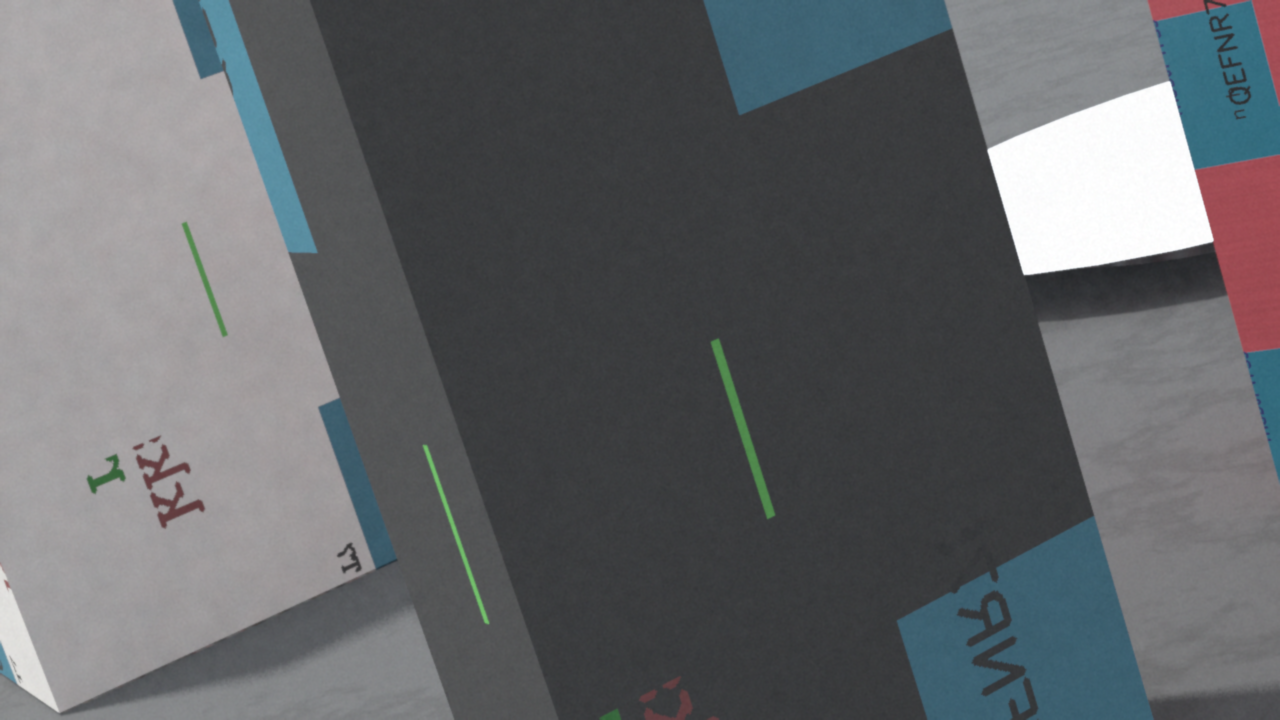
<question>Camera distance of pixel [430, 464]?
A: 45 inches
B: 14 inches
C: 81 inches
D: 26 inches</question>
<answer>B</answer>
<question>Estimate the true distance between pixel [758, 588] and pixel [308, 590].
A: 41 inches
B: 12 inches
C: 22 inches
D: 77 inches</question>
<answer>B</answer>
<question>Is the camera more than 10 inches away from pixel [308, 590]?
A: Yes
B: No</question>
<answer>A</answer>
<question>For the log: distance between pixel [405, 338] and pixel [958, 192]?
A: 4 inches
B: 2 inches</question>
<answer>A</answer>
<question>Please tell me the depth of pixel [405, 338] as seen from the camera.
A: 14 inches
B: 30 inches
C: 20 inches
D: 43 inches</question>
<answer>A</answer>
